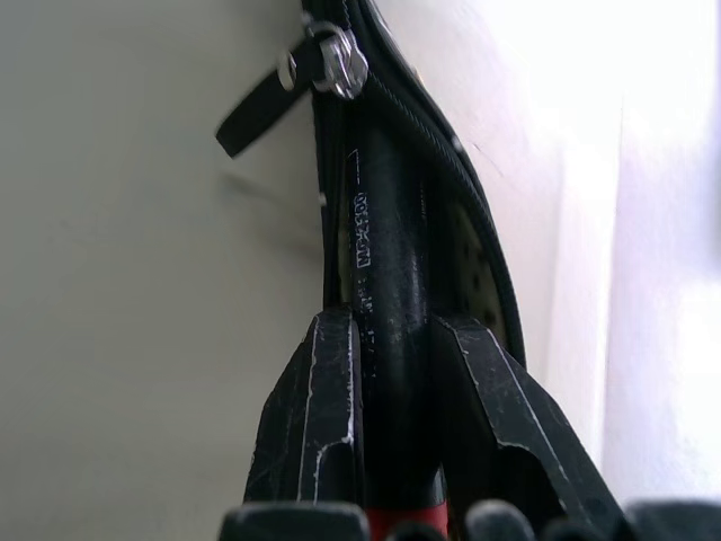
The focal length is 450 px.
Query: Work out how far the surface at (x=499, y=307) is from the camera's viewpoint. Round it. Don't use digits.
Result: Ten centimetres.
Query: Which sits closer to the camera, the surface at (x=552, y=173) or the surface at (x=332, y=180), in this frame?
Result: The surface at (x=332, y=180).
Query: What is the depth value of the surface at (x=353, y=381)? Round it. Don't use digits.
Result: Seven centimetres.
Query: Camera distance of the red marker seen at (x=389, y=283)? Round it. Don't use digits.
Result: Nine centimetres.
Query: For the log: distance between the surface at (x=419, y=482) and the surface at (x=456, y=326)? Round it. Don't use digits.
Result: Three centimetres.
Query: What's the camera's distance to the surface at (x=456, y=326)? Round it. Don't use digits.
Result: Nine centimetres.
Query: How far does the camera sit from the surface at (x=419, y=131)? Round it. Don't use digits.
Result: Ten centimetres.
Query: Estimate, in the real 3D scene, the distance from the red marker seen at (x=389, y=283) to the surface at (x=353, y=381). Round it. Don't use digits.
Result: Three centimetres.
